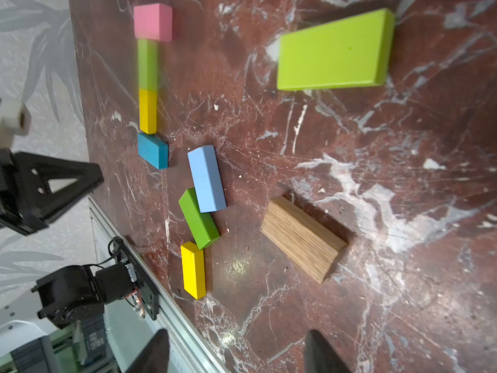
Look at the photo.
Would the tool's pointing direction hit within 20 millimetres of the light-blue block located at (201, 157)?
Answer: no
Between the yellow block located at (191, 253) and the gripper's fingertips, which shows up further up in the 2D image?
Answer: the yellow block located at (191, 253)
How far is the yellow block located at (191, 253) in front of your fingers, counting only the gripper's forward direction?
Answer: about 173 millimetres
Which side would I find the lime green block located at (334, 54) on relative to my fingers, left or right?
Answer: right
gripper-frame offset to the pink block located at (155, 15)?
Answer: 85 millimetres left; 133 millimetres up; 238 millimetres forward
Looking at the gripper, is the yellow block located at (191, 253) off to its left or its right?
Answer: left
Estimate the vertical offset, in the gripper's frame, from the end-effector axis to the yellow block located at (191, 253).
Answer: 98 millimetres down
